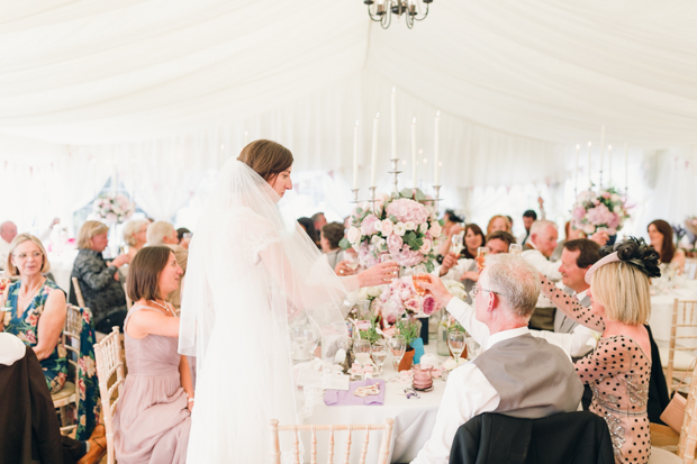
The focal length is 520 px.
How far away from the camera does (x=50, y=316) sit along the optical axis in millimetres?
3135

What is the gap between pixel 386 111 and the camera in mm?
9500

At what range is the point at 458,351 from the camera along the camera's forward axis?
8.05 feet

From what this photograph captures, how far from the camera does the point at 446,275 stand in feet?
14.5

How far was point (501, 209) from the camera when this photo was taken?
9.83 m

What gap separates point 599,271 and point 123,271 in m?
5.58

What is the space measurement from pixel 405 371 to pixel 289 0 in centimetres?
356

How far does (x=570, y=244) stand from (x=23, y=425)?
318 cm

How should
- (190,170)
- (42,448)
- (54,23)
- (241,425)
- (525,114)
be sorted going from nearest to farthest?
(241,425)
(42,448)
(54,23)
(525,114)
(190,170)

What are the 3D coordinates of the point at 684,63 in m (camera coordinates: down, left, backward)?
(-1.21, -2.40, -3.70)

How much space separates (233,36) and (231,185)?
3063 mm

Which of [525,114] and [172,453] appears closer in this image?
[172,453]

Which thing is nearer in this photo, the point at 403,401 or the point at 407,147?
the point at 403,401

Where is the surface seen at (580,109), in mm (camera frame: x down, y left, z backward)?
(-1401, -2654, -5914)

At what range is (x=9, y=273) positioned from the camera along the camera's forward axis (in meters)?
3.44

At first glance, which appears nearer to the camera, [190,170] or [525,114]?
[525,114]

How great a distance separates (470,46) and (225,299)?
455 centimetres

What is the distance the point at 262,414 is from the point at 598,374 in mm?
1356

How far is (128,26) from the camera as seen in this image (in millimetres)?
3668

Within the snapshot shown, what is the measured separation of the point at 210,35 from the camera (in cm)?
446

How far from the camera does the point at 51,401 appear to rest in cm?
254

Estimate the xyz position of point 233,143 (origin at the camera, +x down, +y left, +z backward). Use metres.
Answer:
(-1.57, 2.03, -9.12)

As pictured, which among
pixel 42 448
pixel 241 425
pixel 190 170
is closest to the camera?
pixel 241 425
